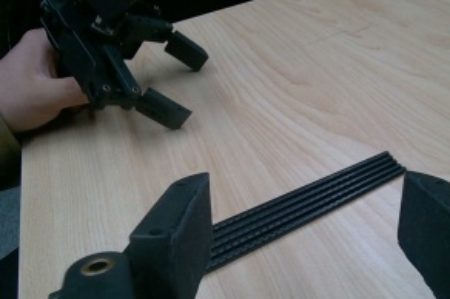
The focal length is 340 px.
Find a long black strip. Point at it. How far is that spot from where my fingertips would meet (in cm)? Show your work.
Where the fingertips would meet: pixel (303, 190), depth ≈ 11.2 cm
Long black strip: pixel (253, 228), depth ≈ 21.3 cm
Forward = object depth − fingertip depth = 21.3 − 11.2 = 10.1 cm
Right of the fingertips ≈ -2.4 cm
Down from the fingertips ≈ 3.0 cm
Total distance = √(forward² + right² + down²) = √(10.1² + (-2.4)² + 3.0²) = 10.8 cm
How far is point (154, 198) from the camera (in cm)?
24.1
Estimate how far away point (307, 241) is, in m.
0.21
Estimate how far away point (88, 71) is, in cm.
24.4
